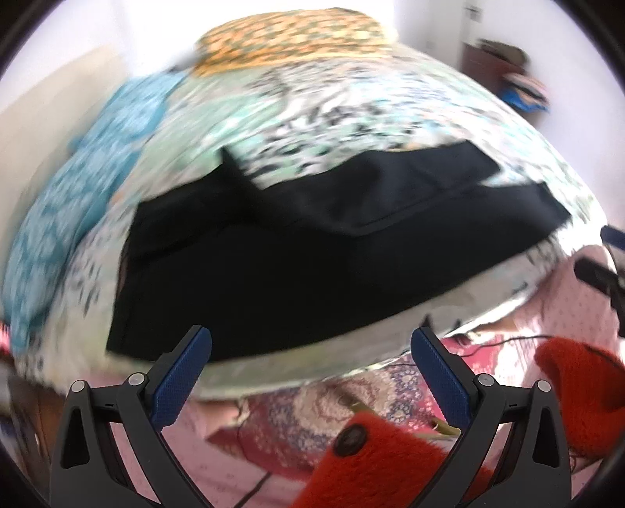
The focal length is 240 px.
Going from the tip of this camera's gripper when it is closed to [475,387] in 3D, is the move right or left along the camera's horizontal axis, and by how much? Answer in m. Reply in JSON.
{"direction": "right", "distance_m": 0.057}

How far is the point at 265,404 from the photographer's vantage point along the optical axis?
0.61 meters

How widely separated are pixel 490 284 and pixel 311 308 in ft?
0.86

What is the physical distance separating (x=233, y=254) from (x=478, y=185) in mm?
463

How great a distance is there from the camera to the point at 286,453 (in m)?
0.53

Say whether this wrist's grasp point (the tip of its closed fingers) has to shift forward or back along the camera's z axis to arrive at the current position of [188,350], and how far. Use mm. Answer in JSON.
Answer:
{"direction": "back", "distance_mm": 45}

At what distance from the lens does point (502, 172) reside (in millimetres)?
392

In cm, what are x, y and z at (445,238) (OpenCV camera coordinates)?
(20.2, -2.9, 31.5)

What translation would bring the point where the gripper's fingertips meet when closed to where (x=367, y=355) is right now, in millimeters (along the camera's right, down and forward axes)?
(70, 82, 138)

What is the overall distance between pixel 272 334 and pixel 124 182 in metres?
0.63

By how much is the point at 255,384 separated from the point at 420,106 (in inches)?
30.54

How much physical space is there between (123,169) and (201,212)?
47.7cm

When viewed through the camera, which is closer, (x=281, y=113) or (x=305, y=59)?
(x=281, y=113)

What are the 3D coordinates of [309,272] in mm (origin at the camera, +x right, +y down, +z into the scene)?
(0, 18, 310)

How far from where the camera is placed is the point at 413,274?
29.4cm

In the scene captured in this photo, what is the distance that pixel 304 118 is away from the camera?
54.8 cm

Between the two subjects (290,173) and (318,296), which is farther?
(290,173)

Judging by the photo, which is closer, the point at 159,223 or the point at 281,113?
the point at 159,223

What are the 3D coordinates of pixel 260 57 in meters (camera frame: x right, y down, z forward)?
(-0.232, -0.952, 0.824)

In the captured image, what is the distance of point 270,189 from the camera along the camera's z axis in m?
0.41

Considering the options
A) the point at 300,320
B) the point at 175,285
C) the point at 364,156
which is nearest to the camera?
the point at 300,320

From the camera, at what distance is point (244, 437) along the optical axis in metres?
0.56

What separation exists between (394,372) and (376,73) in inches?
41.59

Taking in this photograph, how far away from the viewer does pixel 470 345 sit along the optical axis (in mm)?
585

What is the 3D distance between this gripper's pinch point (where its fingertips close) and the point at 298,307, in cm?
16.1

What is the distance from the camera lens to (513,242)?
0.979ft

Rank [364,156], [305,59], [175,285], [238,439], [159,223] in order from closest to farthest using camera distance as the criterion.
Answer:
[175,285], [159,223], [364,156], [238,439], [305,59]
